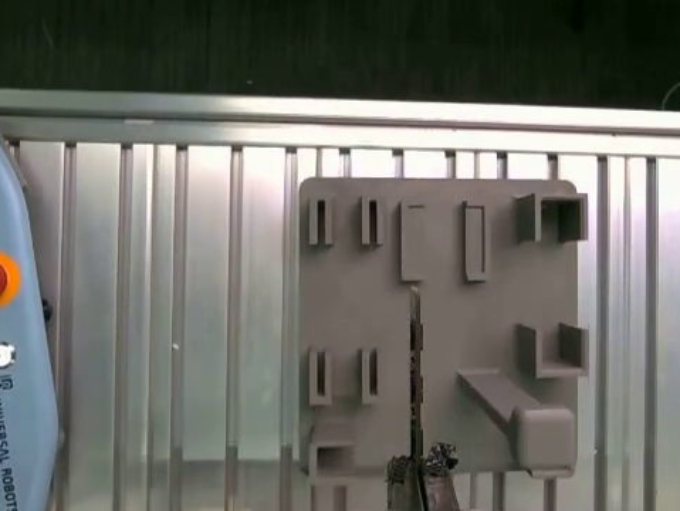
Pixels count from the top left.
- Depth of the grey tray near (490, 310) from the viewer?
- Estimated at 16.1 inches.
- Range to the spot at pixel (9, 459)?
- Maybe 14.9 inches.
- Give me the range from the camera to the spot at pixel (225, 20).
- 47.7 inches from the camera.
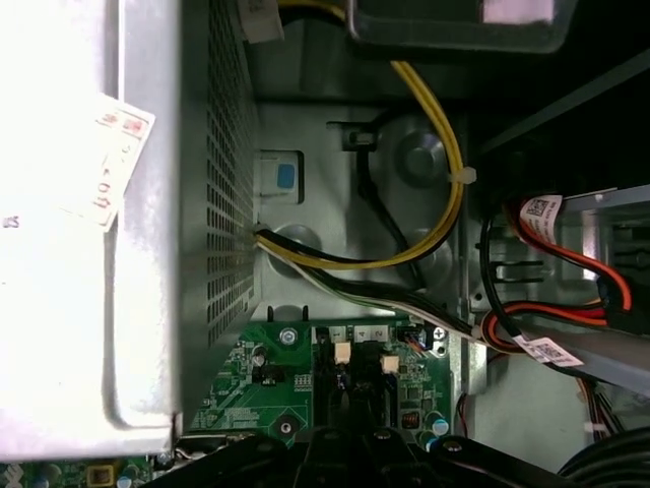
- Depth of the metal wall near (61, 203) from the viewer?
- Estimated at 1.8 inches.
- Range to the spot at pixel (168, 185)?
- Maybe 1.9 inches.
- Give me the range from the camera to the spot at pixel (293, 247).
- 6.8 inches from the camera.
